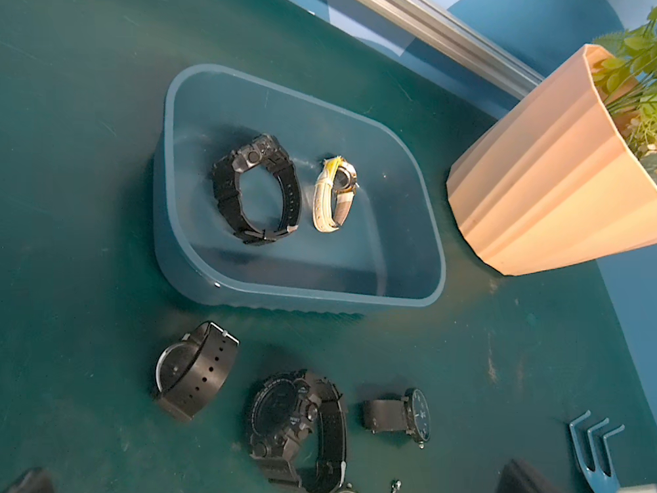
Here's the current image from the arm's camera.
Which way do you tap the black watch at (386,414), left or right in this view, to open the gap between it and the peach flowerpot?
left
If the gripper were directly over the peach flowerpot but should be over the black watch, which way should it shift to correct the error, left or right?
left
